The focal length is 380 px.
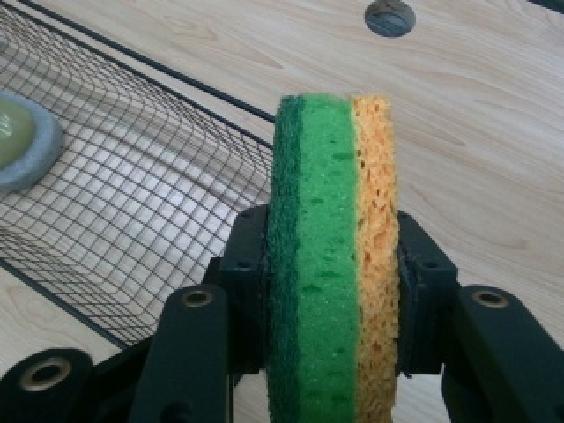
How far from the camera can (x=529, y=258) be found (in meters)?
0.288

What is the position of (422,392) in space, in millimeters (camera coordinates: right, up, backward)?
(96, -124, -259)

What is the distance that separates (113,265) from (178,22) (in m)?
0.242

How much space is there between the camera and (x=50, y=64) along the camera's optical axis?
0.362 m

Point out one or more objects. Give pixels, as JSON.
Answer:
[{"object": "black wire basket", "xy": [136, 150]}]

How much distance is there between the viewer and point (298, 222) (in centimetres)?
7.4

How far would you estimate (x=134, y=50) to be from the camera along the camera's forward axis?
365 millimetres

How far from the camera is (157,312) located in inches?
11.13

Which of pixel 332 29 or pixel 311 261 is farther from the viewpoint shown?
pixel 332 29

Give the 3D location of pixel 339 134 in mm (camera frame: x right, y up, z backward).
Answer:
(12, 16, -80)

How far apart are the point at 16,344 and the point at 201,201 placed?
168 millimetres

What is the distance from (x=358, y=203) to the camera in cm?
7.6

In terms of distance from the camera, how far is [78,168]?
324 millimetres

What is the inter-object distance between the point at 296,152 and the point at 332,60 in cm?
30.7

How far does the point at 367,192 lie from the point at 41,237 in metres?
0.308

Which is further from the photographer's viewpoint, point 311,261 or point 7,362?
point 7,362

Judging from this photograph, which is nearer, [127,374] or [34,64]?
[127,374]

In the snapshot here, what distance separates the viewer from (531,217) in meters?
0.299
